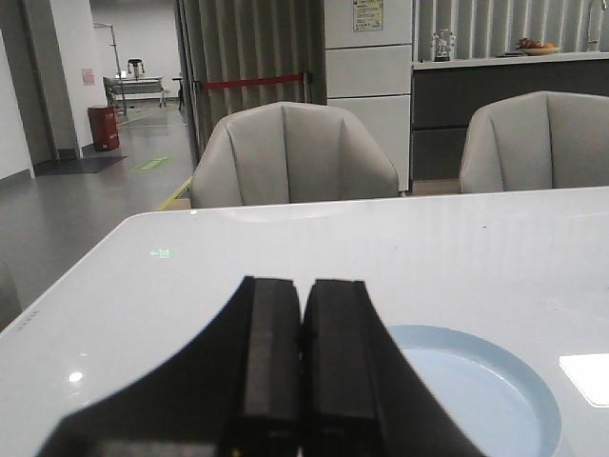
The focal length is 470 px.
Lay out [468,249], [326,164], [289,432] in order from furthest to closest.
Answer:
[326,164] > [468,249] > [289,432]

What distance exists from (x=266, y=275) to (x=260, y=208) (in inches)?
11.78

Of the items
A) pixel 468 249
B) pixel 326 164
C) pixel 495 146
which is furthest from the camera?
pixel 326 164

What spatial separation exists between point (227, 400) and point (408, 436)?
2.7 cm

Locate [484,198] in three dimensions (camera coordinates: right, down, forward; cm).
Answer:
(33.6, -1.7, 87.8)

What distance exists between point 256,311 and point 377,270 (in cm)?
52.5

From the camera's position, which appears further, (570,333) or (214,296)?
(214,296)

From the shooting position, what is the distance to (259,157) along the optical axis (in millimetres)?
1168

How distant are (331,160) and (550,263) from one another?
25.36 inches

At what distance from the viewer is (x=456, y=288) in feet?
1.810

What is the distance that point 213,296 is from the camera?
56.9 cm

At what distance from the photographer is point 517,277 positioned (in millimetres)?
571

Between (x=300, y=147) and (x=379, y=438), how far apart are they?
3.722ft

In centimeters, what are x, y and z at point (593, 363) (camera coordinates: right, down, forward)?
(25.2, 13.6, 41.1)

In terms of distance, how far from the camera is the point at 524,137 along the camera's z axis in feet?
3.521

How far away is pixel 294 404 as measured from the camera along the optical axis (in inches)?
2.94

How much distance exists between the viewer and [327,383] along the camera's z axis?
0.077 meters

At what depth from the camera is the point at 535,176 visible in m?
1.075

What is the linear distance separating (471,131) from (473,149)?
0.188ft

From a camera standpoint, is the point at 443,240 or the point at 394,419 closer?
the point at 394,419

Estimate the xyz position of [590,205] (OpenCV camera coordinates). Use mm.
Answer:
(491, -4, 811)

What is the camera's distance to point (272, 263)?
0.654 metres

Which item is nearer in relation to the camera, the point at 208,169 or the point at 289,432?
the point at 289,432
